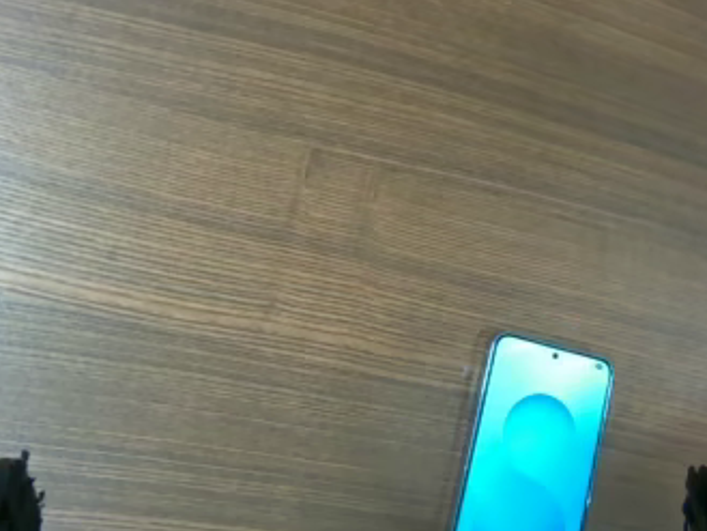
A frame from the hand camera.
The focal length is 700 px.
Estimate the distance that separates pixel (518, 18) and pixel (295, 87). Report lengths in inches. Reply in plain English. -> A string stretched from pixel (518, 18) to pixel (295, 87) would measure 5.3 in.
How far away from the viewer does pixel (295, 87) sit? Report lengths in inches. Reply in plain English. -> Pixel (295, 87) has a depth from the camera of 13.8 in.
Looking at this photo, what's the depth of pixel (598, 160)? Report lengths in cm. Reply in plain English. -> Along the camera's viewing axis, pixel (598, 160) is 38.7 cm out.
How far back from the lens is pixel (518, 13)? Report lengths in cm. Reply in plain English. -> Seen from the camera, pixel (518, 13) lies at a depth of 38.5 cm.
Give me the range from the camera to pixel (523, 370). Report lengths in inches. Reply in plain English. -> From the lens, pixel (523, 370) is about 14.0 in away.
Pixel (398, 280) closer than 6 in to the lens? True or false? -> False
